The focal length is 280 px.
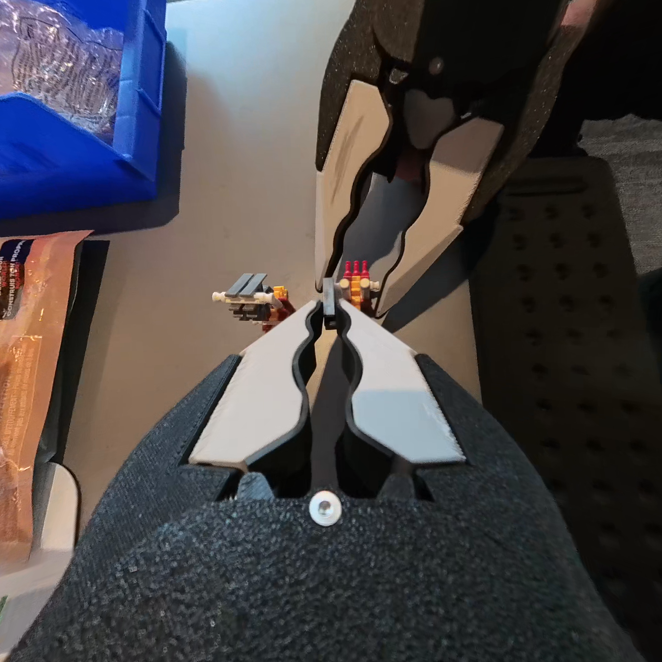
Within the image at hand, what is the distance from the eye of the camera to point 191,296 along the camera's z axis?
0.746 feet

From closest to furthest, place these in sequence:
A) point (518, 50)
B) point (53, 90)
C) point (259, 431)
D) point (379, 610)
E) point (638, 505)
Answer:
point (379, 610)
point (259, 431)
point (518, 50)
point (638, 505)
point (53, 90)

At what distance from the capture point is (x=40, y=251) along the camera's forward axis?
0.223 meters

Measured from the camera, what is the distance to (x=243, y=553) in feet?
0.150

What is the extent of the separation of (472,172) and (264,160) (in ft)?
0.612

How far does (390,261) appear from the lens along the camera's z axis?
214mm

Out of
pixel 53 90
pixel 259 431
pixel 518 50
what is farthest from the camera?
pixel 53 90

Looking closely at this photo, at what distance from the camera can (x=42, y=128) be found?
166 mm

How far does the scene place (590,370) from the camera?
0.548 ft

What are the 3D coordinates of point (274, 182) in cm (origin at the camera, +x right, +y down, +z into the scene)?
(-4.9, -12.7, 23.8)

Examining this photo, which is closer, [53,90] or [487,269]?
[487,269]

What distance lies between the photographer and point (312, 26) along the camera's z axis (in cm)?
26.3

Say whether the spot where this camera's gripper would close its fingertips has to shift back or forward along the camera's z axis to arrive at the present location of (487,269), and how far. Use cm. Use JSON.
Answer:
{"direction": "forward", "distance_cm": 3.6}

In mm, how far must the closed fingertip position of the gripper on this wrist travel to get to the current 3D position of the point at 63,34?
322

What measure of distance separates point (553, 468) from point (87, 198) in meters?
0.394

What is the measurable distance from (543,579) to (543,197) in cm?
22.6

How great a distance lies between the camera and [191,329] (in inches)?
8.75

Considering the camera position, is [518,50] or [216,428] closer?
[216,428]

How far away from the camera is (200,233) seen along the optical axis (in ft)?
0.777

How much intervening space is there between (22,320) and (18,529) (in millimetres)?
150

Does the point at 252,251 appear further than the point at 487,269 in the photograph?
Yes

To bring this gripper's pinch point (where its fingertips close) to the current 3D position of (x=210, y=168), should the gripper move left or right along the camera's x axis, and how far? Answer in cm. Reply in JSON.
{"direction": "left", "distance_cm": 10.7}

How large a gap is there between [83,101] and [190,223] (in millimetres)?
123

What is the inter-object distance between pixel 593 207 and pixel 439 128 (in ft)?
0.427

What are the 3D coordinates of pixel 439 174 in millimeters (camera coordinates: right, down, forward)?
(50, -72, 128)

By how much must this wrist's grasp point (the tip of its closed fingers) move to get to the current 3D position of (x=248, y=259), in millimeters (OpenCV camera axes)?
(-68, -43, 76)

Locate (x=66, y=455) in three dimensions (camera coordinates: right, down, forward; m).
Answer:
(-0.204, 0.097, 0.215)
